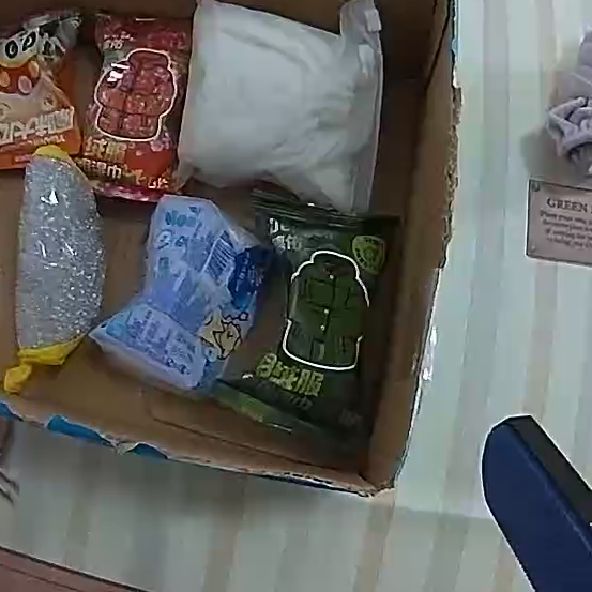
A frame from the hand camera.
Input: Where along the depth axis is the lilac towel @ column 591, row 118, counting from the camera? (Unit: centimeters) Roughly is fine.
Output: Approximately 33 centimeters.
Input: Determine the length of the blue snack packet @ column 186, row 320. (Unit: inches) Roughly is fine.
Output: It's 4 inches long.
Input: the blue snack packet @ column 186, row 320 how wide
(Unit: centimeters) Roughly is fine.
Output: roughly 6 centimeters
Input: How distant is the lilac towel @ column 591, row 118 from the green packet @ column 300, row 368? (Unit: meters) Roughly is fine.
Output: It comes to 0.22 meters.
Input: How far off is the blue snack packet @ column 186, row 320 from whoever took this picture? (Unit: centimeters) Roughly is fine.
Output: About 32 centimeters from the camera.
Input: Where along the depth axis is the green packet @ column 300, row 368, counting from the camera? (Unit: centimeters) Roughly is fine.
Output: Approximately 29 centimeters.
